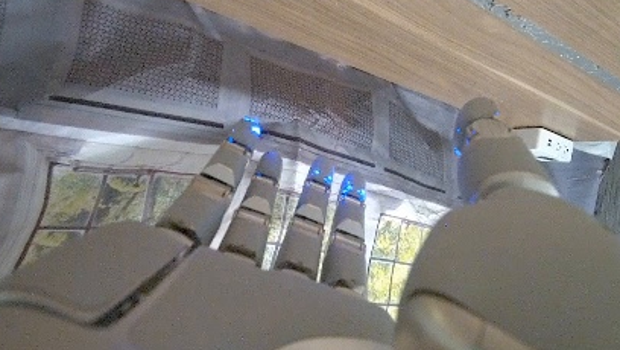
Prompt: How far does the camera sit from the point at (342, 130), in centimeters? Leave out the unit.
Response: 51.8

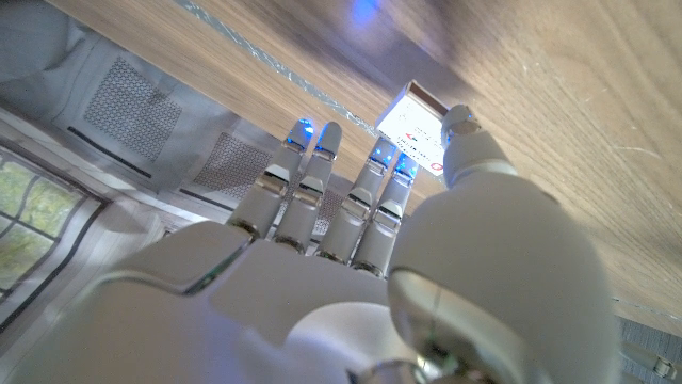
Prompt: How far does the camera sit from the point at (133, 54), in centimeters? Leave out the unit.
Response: 38.0

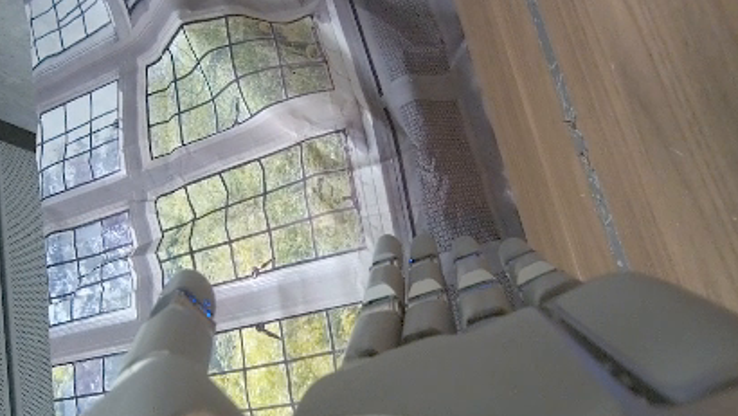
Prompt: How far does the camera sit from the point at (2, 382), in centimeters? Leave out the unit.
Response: 116.7

